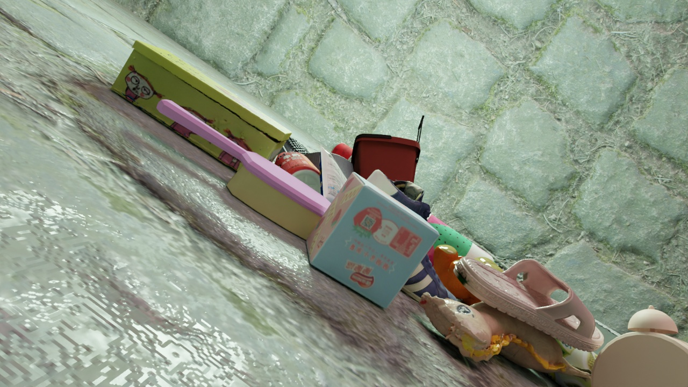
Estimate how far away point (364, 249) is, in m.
0.468
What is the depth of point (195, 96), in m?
0.637
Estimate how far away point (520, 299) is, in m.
0.587
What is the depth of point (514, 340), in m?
0.553
